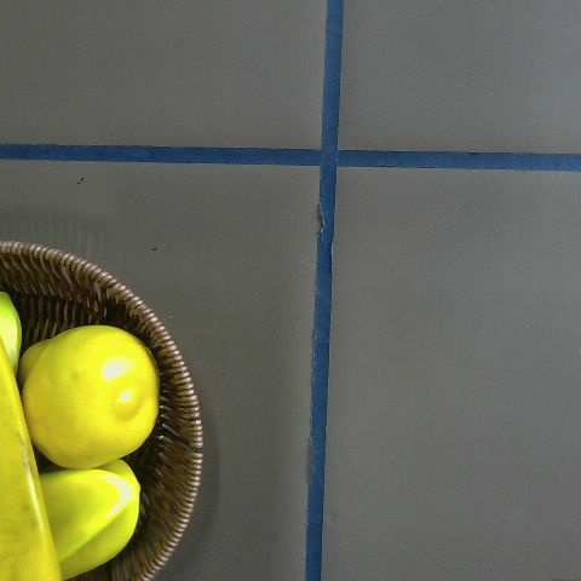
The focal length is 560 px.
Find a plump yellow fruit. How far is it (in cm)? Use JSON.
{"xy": [90, 396], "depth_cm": 28.9}
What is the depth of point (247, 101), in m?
0.350
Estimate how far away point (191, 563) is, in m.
0.368
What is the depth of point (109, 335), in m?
0.308
